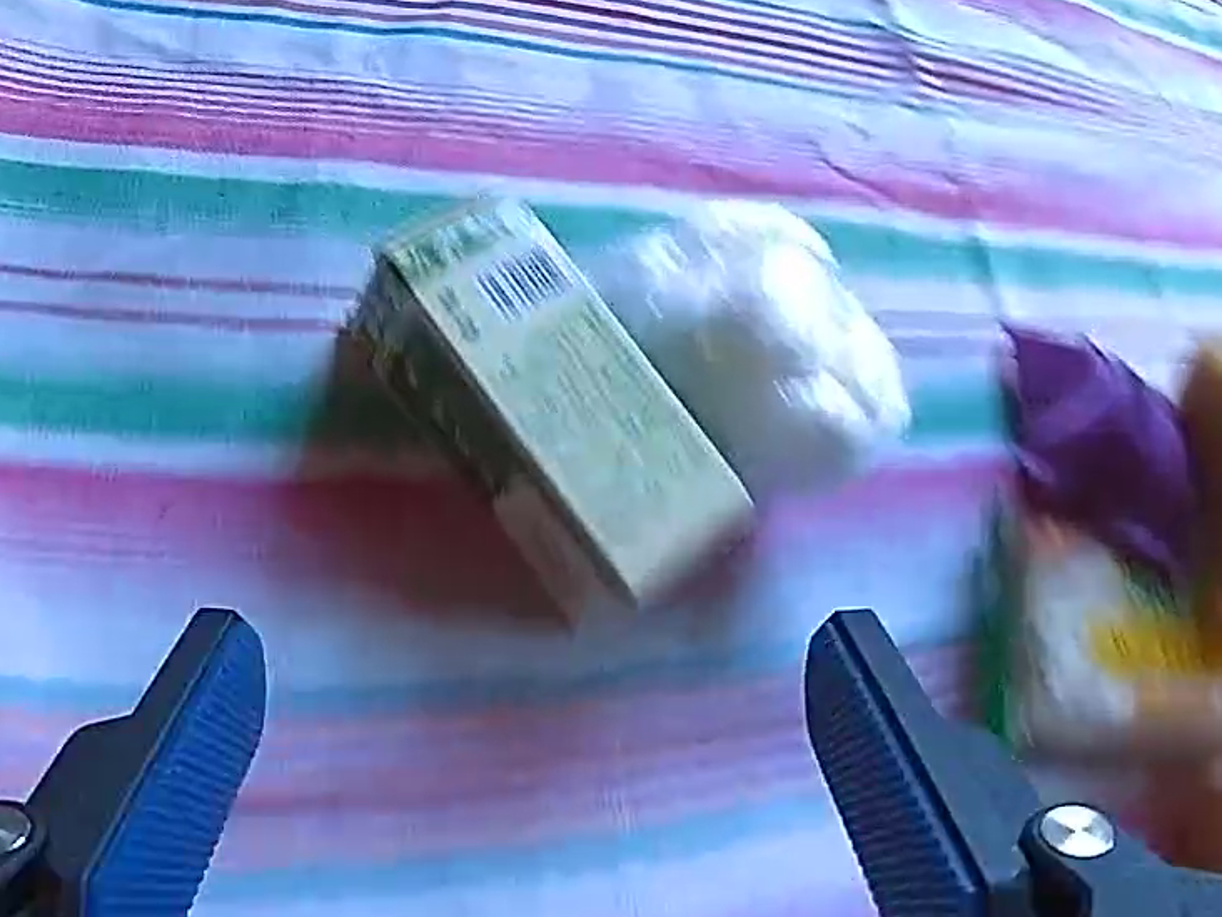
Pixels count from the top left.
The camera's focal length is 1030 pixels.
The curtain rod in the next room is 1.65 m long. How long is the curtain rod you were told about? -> 1.65 m
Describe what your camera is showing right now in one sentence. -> Between the two jaws of my gripper, a pale box with a barcode sits next to a crumpled white bundle on a colourful striped cloth, with blurry purple and multicoloured items off to the right.
The pale green carton @ <558, 405> width? Reply in plain English. -> 1.5 inches wide.
The pale green carton @ <558, 405> or the striped tablecloth @ <259, 52>, which one's closer? Reply in plain English. -> Closer: the pale green carton
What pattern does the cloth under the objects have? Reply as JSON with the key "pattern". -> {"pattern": "stripes"}
